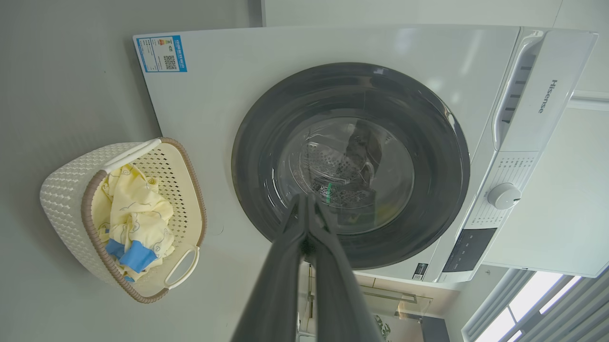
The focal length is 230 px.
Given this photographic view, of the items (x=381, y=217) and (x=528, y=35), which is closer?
(x=528, y=35)

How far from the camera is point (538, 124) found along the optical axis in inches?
15.35

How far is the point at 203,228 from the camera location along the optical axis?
0.525m

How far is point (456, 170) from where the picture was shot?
0.435 metres

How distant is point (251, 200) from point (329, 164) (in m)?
0.201

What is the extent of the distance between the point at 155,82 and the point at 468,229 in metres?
0.750

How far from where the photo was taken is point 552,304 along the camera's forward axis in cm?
222.2

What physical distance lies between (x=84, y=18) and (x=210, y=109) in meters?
0.266

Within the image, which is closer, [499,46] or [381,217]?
[499,46]

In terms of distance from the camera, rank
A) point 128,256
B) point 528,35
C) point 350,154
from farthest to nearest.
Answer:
point 350,154
point 128,256
point 528,35

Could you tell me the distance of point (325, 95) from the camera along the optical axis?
41.9 cm

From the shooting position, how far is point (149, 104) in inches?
21.62

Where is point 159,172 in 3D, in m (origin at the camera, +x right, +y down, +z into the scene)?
(-0.309, 0.012, 0.496)

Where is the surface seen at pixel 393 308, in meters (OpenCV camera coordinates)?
(1.448, 2.301, 3.734)

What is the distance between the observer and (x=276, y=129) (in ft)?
1.575

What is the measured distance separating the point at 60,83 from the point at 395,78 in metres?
0.563

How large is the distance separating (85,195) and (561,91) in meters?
0.717

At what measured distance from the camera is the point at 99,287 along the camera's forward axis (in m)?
0.483

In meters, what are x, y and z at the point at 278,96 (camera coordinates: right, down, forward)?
(-0.046, -0.127, 0.423)

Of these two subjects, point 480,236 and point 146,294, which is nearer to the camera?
point 146,294

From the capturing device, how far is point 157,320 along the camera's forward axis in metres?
0.666

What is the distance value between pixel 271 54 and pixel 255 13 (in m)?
0.616

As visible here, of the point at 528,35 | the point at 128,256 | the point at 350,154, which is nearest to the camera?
the point at 528,35
